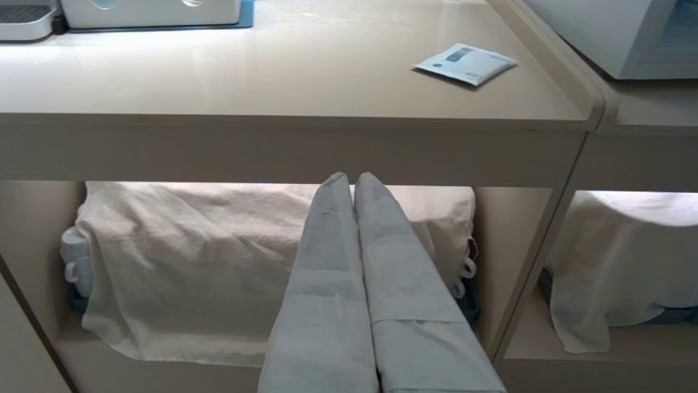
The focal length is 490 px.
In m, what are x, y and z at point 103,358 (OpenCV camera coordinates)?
(-0.473, 0.311, 0.895)

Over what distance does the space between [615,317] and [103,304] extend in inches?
38.35

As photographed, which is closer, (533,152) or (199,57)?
(533,152)

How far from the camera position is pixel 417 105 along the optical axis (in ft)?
2.022

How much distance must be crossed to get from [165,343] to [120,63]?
50.9cm

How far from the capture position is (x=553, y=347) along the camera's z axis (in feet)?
3.129

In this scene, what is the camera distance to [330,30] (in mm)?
821

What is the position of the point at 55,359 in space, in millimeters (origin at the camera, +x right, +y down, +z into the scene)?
(-559, 309, 879)

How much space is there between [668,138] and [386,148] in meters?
0.337

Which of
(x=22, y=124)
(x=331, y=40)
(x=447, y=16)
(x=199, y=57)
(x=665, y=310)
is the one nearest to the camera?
(x=22, y=124)

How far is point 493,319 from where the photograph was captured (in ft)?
2.908

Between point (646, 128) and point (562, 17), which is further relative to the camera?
point (562, 17)

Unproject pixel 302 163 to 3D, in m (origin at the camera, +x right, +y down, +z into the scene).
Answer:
(-0.061, -0.041, 0.622)

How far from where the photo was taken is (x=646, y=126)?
612mm

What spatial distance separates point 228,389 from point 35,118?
0.630 meters

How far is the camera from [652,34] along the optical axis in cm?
63.6

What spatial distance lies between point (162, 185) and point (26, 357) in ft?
1.347

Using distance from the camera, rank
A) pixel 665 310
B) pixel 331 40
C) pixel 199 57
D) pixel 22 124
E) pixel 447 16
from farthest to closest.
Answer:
pixel 665 310, pixel 447 16, pixel 331 40, pixel 199 57, pixel 22 124

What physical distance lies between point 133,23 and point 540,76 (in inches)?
24.70

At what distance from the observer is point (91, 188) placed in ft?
3.074

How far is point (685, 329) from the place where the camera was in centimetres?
99.7

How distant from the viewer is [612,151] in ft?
2.092

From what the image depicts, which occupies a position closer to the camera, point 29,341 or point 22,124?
point 22,124
